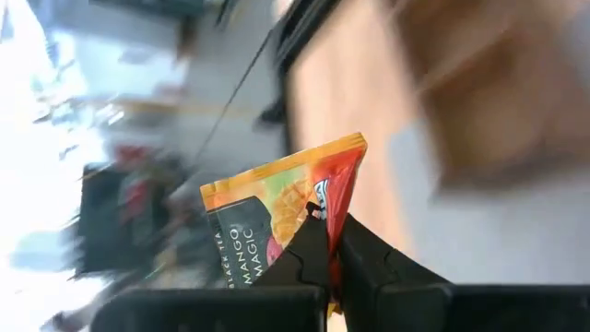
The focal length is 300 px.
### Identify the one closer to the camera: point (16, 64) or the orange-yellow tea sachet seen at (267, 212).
the orange-yellow tea sachet seen at (267, 212)

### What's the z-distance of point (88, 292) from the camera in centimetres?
277.4 cm

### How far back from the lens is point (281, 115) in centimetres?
48.6 cm

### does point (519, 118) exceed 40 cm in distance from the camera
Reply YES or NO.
NO

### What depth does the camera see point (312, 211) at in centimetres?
10.2 cm

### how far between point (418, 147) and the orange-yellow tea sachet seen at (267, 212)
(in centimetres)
20.0 cm

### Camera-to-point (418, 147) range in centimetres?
26.5 cm

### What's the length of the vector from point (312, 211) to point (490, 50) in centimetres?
19.8 cm

